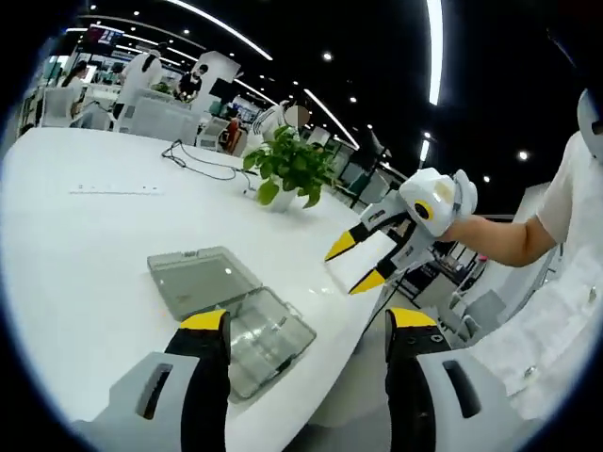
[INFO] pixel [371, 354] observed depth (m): 0.298
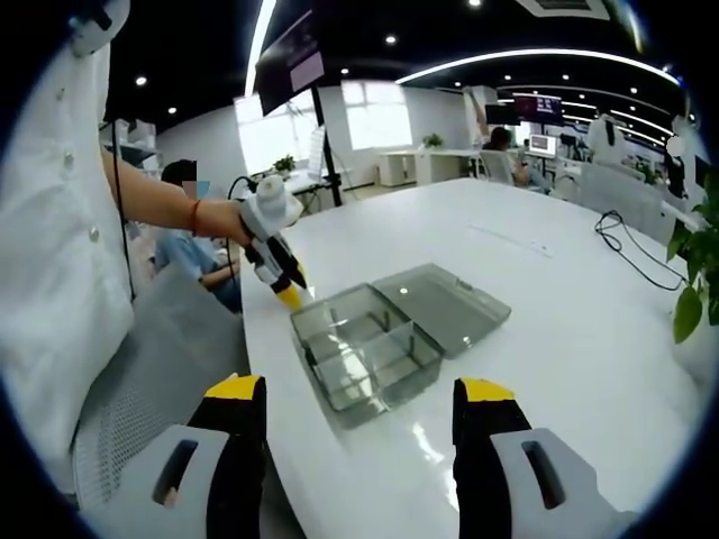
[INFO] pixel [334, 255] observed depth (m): 0.537
